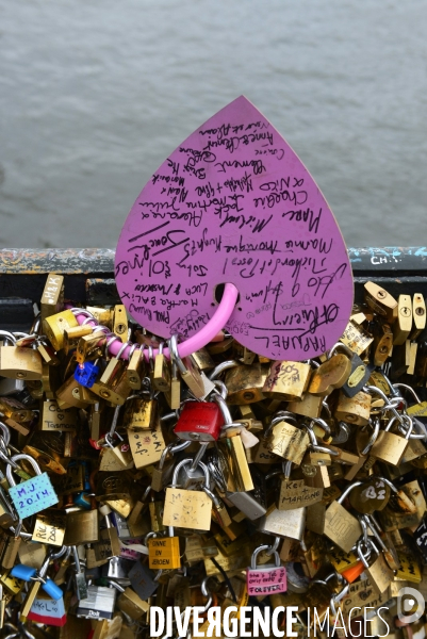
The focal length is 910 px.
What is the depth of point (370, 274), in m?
1.01
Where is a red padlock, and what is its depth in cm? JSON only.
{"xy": [199, 422], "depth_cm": 87.0}
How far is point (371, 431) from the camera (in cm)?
97.2
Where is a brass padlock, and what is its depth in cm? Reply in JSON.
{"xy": [342, 523], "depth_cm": 102.6}
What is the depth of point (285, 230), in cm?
82.2
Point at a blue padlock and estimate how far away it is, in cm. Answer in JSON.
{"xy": [31, 490], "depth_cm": 93.4}
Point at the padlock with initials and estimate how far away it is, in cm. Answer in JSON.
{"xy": [187, 503], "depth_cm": 91.4}
